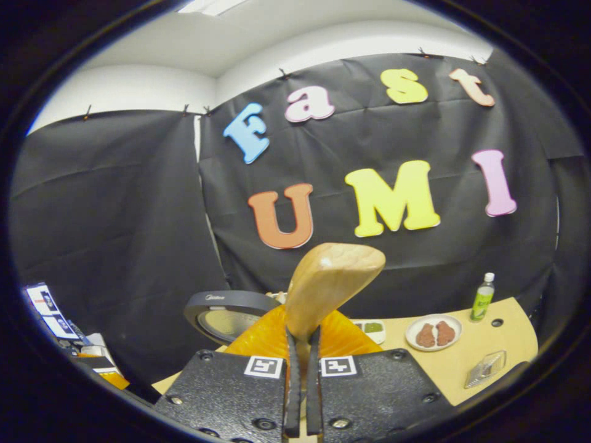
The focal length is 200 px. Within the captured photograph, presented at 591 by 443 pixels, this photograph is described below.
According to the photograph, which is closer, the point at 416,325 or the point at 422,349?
the point at 422,349

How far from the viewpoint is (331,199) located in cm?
81.4

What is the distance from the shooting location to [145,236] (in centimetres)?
75.7

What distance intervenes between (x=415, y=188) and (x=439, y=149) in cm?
23.8

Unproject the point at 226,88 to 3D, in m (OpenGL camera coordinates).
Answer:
(-0.511, 1.121, -1.064)

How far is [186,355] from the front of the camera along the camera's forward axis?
2.532ft

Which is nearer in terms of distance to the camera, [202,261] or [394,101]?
[394,101]

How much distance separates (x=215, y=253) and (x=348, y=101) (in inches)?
43.56

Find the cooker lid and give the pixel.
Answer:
(226, 314)

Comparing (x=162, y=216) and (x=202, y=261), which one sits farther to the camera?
(x=202, y=261)

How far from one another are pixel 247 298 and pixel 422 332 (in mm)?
608

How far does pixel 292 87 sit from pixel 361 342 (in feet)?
3.73

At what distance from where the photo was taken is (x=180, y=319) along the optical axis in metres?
0.78

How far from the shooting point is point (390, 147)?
27.32 inches

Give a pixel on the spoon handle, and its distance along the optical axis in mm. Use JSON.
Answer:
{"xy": [330, 283], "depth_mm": 78}

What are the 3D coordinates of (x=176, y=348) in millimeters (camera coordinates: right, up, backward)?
(-715, -853, -761)

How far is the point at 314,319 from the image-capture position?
0.09 meters

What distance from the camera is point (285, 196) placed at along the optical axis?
0.87 meters

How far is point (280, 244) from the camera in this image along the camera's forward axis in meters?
0.89
